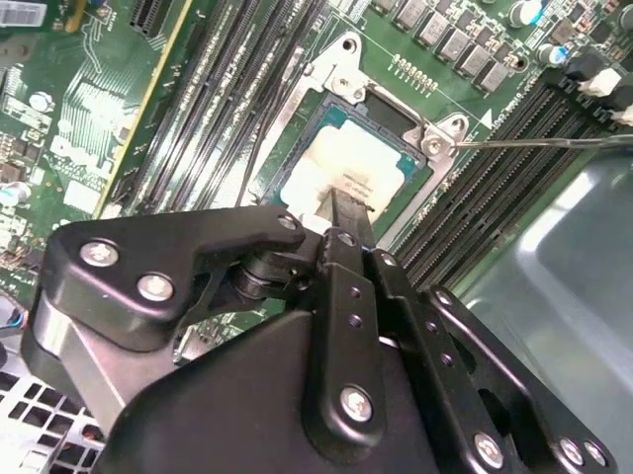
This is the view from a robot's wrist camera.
point column 279, row 166 or point column 321, row 390 in front:
Point column 321, row 390
the cpu located at column 362, row 159 or point column 230, row 280 in front:
Point column 230, row 280
point column 607, row 25 or point column 482, row 386 in front:
Point column 482, row 386
estimated depth of point column 558, row 339:
152 mm
